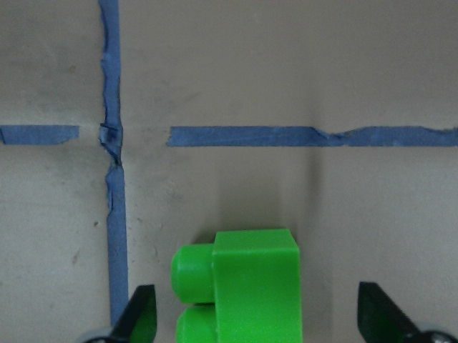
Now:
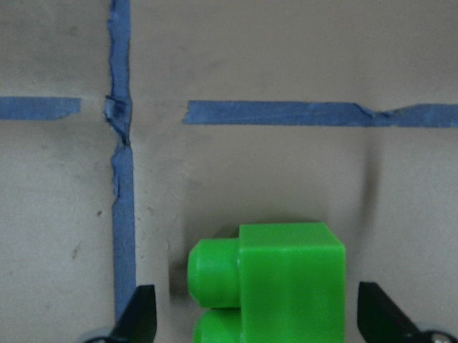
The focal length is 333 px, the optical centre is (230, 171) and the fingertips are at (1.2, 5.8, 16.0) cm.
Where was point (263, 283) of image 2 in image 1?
[232, 281]
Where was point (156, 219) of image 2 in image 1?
[144, 228]
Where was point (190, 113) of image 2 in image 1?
[172, 137]
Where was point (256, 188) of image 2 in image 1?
[229, 199]
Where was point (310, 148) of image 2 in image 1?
[275, 166]
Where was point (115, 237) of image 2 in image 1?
[110, 244]
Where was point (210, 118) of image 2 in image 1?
[189, 141]
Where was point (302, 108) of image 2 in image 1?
[267, 132]
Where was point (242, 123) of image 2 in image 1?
[217, 145]
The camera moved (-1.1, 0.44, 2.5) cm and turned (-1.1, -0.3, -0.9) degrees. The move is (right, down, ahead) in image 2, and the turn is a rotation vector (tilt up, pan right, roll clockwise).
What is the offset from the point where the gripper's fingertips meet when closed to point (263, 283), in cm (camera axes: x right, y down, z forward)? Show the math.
Same point in image 1: (232, 281)
Lens distortion: small
With the camera's turn undone = (232, 281) rotated by (1.1, 0.3, 0.9) degrees = (232, 274)
Disparity in x = 232 - 263 = -31 px
Pixels from centre = 232 - 230 = 2 px
Depth = (focal length * move right - pixels from centre * move ahead) / disparity = (333 * (-1.1) - 2 * 2.5) / (-31) = (-366.3 - 5) / (-31) = -371.3 / (-31) = 12.0 cm
Right of the camera = (x - centre x) * depth / focal length = (263 - 230) * 12.0 / 333 = 1.2 cm
Down from the camera = (y - centre y) * depth / focal length = (283 - 171) * 12.0 / 333 = 4.0 cm
From the fingertips = (right, down, depth) - fingertips = (1.2, 4.0, 12.0) - (1.2, 5.8, 16.0) = (0.0, -1.8, -4.0) cm
Is that point where the fingertips would close? no
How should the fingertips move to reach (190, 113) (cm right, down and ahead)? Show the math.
Same point in image 1: (172, 137)
Lens distortion: small
With the camera's turn undone = (172, 137) rotated by (1.1, 0.3, 0.9) degrees = (174, 130)
Disparity in y = 130 - 113 = 17 px
Pixels from centre = 130 - 171 = -41 px
Depth = (focal length * move down - pixels from centre * move ahead) / disparity = (333 * 0.44 - (-41) * 2.5) / 17 = (146.52 - (-102.5)) / 17 = 249.02 / 17 = 14.6 cm
Right of the camera = (x - centre x) * depth / focal length = (190 - 230) * 14.6 / 333 = -1.8 cm
Down from the camera = (y - centre y) * depth / focal length = (113 - 171) * 14.6 / 333 = -2.5 cm
From the fingertips = (right, down, depth) - fingertips = (-1.8, -2.5, 14.6) - (1.2, 5.8, 16.0) = (-3.0, -8.3, -1.4) cm
Is that point where the fingertips would close? no
